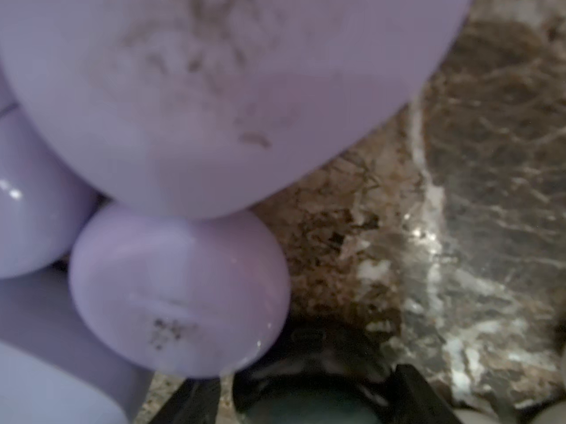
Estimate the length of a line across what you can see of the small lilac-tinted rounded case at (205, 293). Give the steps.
True span ≈ 4.6 cm
Endpoints: (70, 285), (289, 298)
Span in the image = sqrt((289 - 70)^2 + (298 - 285)^2) = 219 px
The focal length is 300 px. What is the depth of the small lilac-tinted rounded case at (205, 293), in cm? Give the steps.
Depth = focal length * true span / span in the image = 300 * 4.6 / 219 = 6.3 cm
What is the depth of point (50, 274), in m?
0.08
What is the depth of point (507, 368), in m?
0.10
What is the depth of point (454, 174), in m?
0.07
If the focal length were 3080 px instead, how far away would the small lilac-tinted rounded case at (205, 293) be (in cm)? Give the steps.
Depth = focal length * true span / span in the image = 3080 * 4.6 / 219 = 64.7 cm
